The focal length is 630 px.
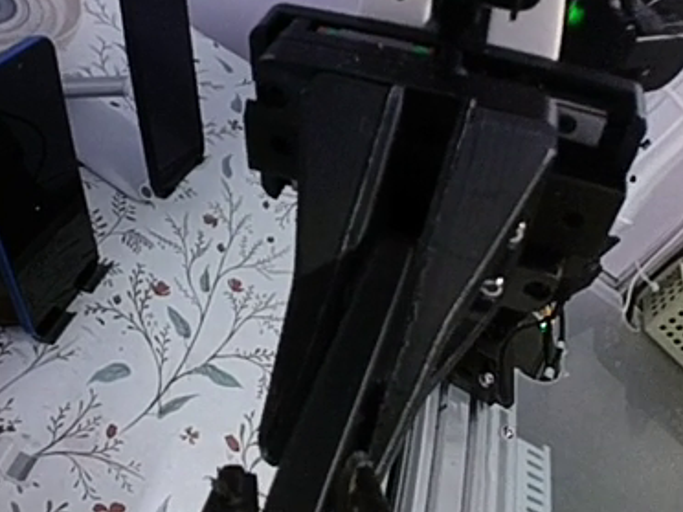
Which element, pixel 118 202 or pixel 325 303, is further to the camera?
pixel 118 202

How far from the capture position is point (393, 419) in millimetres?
109

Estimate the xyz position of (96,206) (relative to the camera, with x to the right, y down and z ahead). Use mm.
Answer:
(-162, -31, 393)

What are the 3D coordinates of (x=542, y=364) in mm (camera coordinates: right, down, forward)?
(185, 102, 556)

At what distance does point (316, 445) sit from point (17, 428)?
9.67 inches

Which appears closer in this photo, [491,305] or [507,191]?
[507,191]

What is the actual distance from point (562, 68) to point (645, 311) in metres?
0.70

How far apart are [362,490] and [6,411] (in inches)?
10.24

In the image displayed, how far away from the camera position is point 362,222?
0.397 feet

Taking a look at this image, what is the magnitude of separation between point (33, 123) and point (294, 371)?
219 millimetres

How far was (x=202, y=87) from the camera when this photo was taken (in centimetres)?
55.0

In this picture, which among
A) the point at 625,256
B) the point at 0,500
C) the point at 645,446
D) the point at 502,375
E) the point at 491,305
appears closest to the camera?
the point at 491,305

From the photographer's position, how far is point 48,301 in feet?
0.99

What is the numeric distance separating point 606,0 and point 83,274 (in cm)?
29.6

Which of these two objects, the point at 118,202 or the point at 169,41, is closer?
the point at 169,41

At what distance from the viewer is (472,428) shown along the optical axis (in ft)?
1.51

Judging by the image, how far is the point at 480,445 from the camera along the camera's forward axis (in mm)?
452

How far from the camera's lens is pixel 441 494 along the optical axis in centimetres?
40.1

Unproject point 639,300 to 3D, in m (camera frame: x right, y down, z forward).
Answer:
(0.385, 0.065, 0.751)

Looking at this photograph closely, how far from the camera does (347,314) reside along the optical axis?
0.11m

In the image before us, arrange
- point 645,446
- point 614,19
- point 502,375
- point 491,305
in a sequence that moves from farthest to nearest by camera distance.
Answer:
1. point 645,446
2. point 502,375
3. point 614,19
4. point 491,305

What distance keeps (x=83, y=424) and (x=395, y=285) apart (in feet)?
0.82

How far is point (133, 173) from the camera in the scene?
16.84 inches
